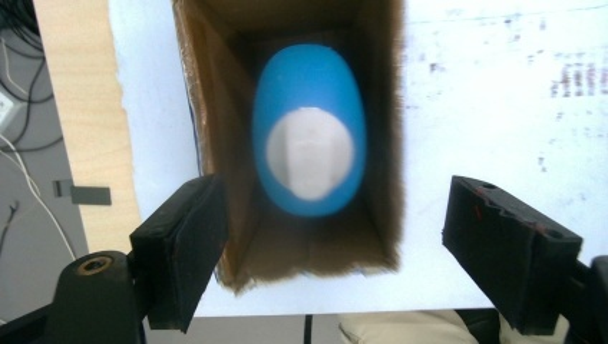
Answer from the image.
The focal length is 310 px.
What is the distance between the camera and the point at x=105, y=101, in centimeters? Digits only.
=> 32.6
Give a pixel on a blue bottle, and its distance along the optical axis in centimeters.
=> x=309, y=141, 12.9 centimeters
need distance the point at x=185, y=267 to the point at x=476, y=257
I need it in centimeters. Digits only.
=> 7.5
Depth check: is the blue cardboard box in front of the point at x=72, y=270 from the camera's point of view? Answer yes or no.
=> No blue cardboard box in view
